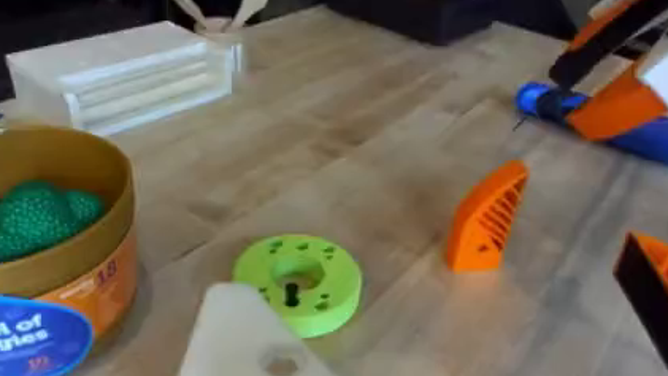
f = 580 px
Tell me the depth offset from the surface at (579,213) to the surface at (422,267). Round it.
-8 cm, approximately.
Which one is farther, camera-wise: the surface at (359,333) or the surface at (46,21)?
the surface at (46,21)
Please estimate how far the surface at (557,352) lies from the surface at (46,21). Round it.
About 339 cm, straight-line.
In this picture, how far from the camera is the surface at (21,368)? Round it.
About 32 cm from the camera.
